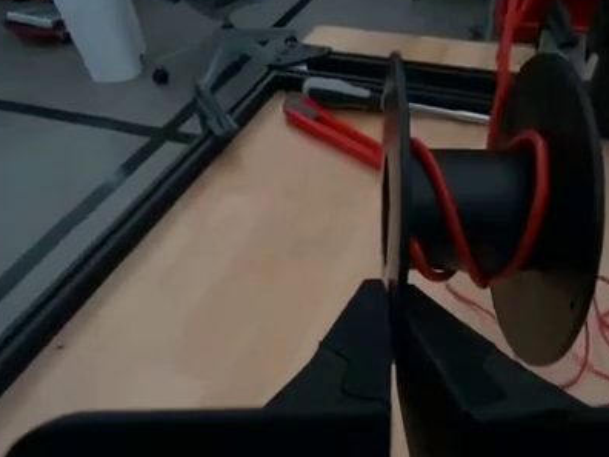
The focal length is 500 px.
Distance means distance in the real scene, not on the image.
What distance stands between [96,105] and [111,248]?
202.1 cm

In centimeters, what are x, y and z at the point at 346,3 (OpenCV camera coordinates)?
(23.8, -125.1, 273.7)

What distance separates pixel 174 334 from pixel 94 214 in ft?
4.798

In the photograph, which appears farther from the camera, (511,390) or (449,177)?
(449,177)

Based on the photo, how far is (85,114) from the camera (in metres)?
2.159

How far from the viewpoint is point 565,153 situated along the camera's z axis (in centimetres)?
10.4

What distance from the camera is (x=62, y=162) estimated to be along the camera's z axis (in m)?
1.928

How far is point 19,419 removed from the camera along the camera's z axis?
1.063 ft

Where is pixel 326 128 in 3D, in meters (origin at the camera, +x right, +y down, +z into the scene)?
(0.023, -0.101, 0.501)

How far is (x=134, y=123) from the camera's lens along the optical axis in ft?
6.752

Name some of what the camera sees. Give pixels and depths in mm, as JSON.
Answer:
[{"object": "black spool", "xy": [502, 203], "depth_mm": 111}]

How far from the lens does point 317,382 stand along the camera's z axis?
6.4cm

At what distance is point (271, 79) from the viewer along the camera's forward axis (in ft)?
1.871

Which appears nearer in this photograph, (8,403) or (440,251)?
(440,251)

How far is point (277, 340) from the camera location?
342 mm

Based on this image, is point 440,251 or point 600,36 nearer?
point 440,251

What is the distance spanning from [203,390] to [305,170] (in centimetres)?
22.7

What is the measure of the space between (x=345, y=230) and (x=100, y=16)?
2126mm
